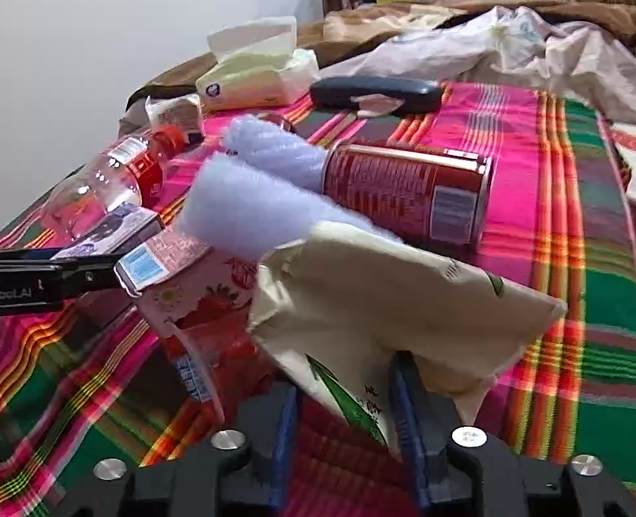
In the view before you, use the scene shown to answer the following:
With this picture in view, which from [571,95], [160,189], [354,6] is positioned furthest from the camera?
[354,6]

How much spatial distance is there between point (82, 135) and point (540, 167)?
4.893 feet

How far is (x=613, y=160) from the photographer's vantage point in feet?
0.83

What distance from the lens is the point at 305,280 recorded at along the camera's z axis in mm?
111

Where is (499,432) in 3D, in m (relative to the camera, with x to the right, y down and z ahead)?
(0.066, 0.064, 0.124)

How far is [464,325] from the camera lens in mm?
108

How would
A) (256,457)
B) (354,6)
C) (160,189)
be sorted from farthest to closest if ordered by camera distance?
(354,6) > (160,189) > (256,457)

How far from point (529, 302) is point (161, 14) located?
5.817 feet

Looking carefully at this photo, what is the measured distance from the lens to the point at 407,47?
22.69 inches

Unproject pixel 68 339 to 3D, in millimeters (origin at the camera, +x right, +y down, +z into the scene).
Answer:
(-153, 48, 204)

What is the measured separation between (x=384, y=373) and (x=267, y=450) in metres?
0.05

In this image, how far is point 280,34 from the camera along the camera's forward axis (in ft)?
1.36

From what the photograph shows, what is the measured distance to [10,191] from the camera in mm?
1046

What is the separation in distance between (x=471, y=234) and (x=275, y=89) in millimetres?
336

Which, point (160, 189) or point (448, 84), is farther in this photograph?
point (448, 84)

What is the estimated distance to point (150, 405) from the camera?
0.527 ft

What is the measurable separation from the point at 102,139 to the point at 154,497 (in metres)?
1.58

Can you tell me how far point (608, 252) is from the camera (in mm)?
179

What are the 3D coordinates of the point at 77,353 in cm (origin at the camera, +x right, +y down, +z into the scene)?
(-14.0, 5.4, 19.3)

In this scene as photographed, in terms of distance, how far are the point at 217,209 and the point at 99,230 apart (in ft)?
0.45

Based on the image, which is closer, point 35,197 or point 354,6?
point 35,197

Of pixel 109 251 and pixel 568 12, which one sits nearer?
pixel 109 251

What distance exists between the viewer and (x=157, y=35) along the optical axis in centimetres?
136.6
